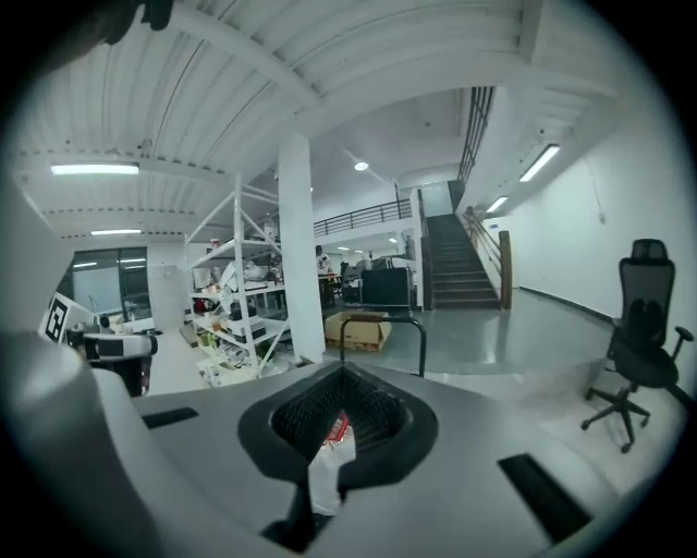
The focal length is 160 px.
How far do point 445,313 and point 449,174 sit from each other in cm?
729.8

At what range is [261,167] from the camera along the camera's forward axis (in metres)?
1.838

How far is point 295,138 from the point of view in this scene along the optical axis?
1.405 metres

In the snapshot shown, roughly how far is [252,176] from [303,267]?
1760 mm

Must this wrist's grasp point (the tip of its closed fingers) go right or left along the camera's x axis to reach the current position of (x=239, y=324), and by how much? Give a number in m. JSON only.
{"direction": "left", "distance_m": 0.921}

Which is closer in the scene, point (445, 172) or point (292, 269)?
point (292, 269)

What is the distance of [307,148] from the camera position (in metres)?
1.533

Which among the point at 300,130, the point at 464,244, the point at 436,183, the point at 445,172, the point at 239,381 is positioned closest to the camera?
the point at 239,381

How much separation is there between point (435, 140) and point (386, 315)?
637.8 centimetres

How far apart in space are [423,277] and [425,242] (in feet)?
1.992

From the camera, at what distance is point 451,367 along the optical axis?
112.1cm

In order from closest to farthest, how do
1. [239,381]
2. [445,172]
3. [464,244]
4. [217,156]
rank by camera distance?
[239,381]
[217,156]
[464,244]
[445,172]

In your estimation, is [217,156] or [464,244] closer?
[217,156]

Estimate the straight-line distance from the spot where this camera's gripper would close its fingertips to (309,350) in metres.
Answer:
1.611

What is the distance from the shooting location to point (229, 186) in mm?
2137

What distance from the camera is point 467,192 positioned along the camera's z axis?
3.480 m

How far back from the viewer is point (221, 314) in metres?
2.351

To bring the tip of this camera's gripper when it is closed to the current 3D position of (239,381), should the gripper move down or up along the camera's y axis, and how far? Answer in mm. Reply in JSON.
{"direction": "down", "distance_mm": 704}

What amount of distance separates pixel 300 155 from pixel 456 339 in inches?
102.11

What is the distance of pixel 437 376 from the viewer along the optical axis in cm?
108.5

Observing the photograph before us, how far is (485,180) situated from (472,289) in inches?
88.26

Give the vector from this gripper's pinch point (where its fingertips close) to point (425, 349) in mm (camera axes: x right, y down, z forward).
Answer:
(417, 308, 681)

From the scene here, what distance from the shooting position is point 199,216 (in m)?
2.912

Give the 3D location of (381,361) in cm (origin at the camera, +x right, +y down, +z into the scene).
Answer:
(31.2, 72.9, 139.5)

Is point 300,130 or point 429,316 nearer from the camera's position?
point 300,130

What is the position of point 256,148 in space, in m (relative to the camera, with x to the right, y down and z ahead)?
(-1.190, -1.732, 1.669)

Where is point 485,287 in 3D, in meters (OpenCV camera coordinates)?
(2.613, 0.123, 2.605)
